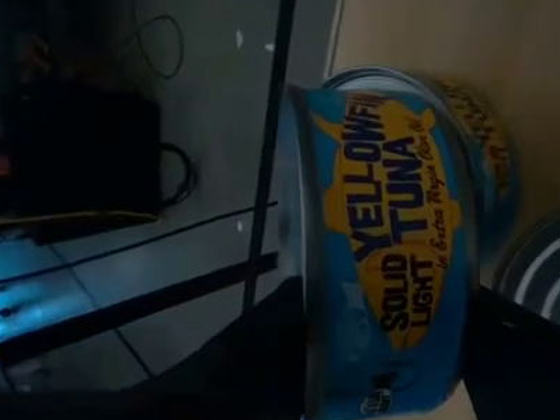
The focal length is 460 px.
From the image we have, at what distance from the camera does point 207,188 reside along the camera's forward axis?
187.0cm

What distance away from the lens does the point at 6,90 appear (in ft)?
7.778

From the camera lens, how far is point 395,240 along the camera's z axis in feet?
0.271

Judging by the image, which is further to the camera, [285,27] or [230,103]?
[230,103]

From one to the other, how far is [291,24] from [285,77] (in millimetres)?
150

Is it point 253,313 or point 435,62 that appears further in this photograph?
point 435,62

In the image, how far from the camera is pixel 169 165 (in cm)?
208.7

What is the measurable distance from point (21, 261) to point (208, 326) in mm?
1788

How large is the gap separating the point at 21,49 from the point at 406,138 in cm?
270.9

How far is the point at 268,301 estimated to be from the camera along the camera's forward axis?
0.295 feet

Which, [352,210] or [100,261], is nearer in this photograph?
[352,210]

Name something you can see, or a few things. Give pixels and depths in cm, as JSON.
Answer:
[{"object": "flat round blue-labelled tuna tin", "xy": [379, 246], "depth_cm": 8.2}]

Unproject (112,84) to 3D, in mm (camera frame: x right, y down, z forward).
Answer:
(-789, -600, 2338)

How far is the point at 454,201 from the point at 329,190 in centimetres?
2.5

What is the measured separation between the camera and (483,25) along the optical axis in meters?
0.142

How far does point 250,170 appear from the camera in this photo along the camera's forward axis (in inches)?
63.76

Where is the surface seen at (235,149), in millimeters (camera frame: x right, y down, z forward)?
(-152, -214, 1667)

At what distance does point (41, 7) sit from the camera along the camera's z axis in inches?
94.20
